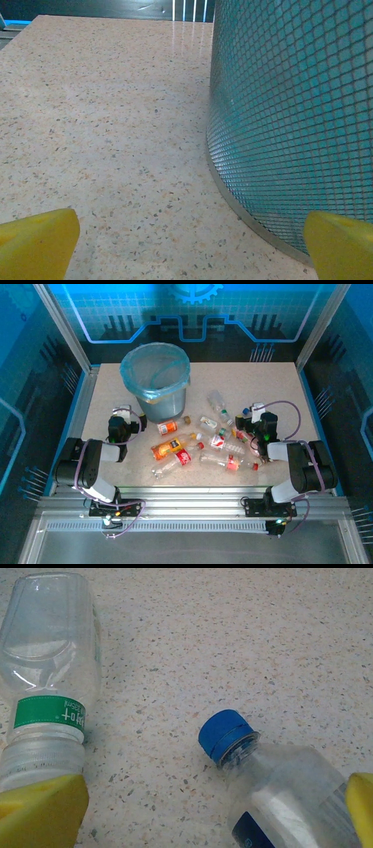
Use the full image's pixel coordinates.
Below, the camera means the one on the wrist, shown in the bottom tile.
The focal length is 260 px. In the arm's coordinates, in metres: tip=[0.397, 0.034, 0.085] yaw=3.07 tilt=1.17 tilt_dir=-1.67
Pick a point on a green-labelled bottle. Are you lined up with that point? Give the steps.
Green-labelled bottle: pixel (48, 674)
Going straight down, the gripper lands at: (210, 833)
Gap right in the picture ≈ -0.101 m
Gap up in the picture ≈ 0.077 m
Picture right, in the arm's axes = (cos(yaw), sin(yaw)) = (cos(3.07), sin(3.07)) = (-0.997, 0.072)
Picture up, in the arm's axes = (-sin(yaw), cos(yaw)) = (-0.072, -0.997)
Move = gap right × picture right + gap up × picture up = -0.101 × (-0.997, 0.072) + 0.077 × (-0.072, -0.997) = (0.095, -0.084) m
Goal = tip + move = (0.397, 0.034) + (0.095, -0.084) = (0.492, -0.050) m
Distance to move = √(0.095² + (-0.084)²) = 0.127 m
Lined up (within 0.02 m)? 0.127 ≥ 0.02, so no
